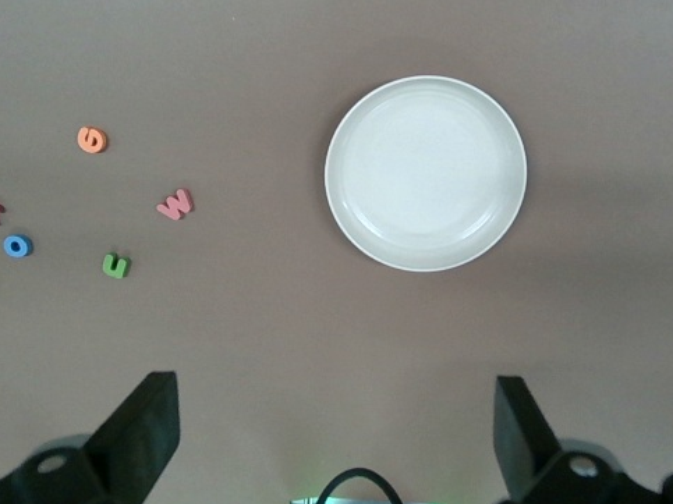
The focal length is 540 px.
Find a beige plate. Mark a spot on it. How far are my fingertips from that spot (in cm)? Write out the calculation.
Where the fingertips would meet: pixel (341, 387), depth: about 16.4 cm
Beige plate: pixel (425, 173), depth: about 54.8 cm
Ahead = object depth - fingertip depth = 54.8 - 16.4 = 38.4 cm
Right of the fingertips: about 6.0 cm
Down from the fingertips: about -7.8 cm
Total distance = sqrt(ahead^2 + right^2 + down^2) = sqrt(38.4^2 + 6.0^2 + (-7.8)^2) = 39.6 cm
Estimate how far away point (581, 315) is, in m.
0.591
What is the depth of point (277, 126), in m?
0.541
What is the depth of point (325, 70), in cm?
52.6
